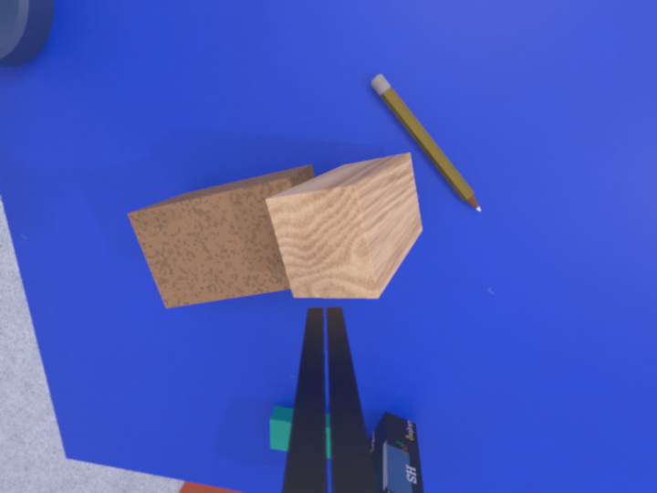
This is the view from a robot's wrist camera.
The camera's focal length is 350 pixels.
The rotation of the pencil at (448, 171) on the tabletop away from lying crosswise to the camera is 48 deg.
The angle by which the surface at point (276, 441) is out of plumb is 90 deg.
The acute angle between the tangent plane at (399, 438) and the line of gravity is 0 deg.
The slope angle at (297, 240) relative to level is 18 deg.
